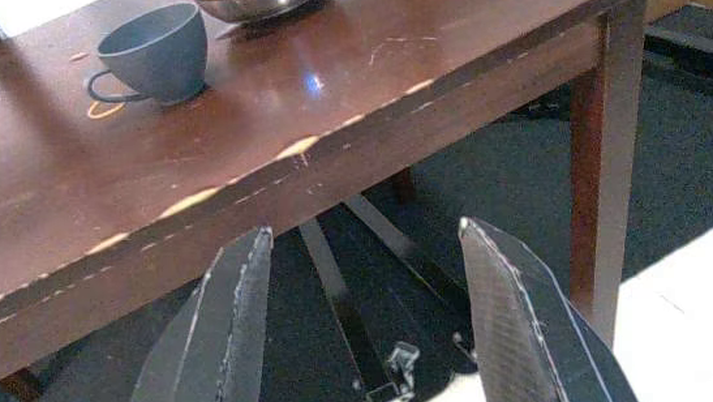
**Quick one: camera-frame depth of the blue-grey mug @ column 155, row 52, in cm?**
roughly 41.3 centimetres

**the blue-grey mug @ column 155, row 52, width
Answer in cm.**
roughly 9.2 centimetres

